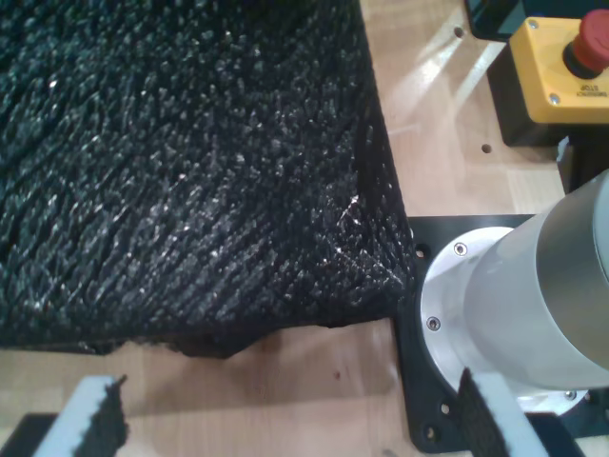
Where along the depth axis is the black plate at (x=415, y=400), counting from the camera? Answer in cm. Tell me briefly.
Approximately 35.0 centimeters.
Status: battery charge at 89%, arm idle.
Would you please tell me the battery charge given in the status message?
89%
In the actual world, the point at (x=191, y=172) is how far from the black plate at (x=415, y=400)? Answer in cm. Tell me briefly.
Roughly 19.2 centimeters.
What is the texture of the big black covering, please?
Wrinkled and glossy
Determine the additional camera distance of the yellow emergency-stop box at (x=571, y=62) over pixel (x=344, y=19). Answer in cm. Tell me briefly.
Approximately 5.0 centimeters.
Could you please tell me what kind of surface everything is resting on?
A light wood-look surface
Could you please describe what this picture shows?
A large flat shape covered in crinkled, shiny black material sits beside a silver cylindrical robot base, with a yellow box bearing a red button near the top right and gripper fingers at the bottom edge.
